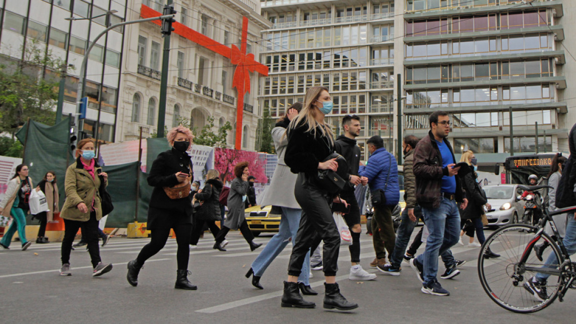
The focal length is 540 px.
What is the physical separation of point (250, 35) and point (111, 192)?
37433 millimetres

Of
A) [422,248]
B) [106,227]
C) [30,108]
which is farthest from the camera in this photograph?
[30,108]

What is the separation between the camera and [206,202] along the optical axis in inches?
435

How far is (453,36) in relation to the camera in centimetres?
5950

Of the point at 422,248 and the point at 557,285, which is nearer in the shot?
the point at 557,285

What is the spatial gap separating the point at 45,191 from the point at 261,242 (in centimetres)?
502

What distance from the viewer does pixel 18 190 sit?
35.7ft

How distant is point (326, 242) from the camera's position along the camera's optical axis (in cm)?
455

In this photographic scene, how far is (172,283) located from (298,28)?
243 feet

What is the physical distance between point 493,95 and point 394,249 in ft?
185

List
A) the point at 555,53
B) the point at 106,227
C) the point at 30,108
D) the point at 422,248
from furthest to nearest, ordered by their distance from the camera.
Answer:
the point at 555,53 → the point at 30,108 → the point at 106,227 → the point at 422,248

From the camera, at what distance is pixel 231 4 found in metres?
47.2

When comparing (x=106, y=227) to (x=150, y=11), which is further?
(x=150, y=11)

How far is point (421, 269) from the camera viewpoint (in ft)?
20.0

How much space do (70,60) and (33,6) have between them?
387 centimetres

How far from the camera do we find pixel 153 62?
134 ft

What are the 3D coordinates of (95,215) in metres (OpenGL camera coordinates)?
(-2.45, -0.68, -6.82)

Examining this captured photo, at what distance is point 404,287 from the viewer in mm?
5914

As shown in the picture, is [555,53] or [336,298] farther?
[555,53]

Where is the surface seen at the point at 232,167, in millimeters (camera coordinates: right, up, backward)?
(-2629, -245, -25453)

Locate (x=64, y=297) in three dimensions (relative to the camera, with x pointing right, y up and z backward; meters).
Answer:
(-2.10, -1.27, -5.04)

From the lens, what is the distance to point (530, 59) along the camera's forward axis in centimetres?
5738

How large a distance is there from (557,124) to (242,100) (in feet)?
113
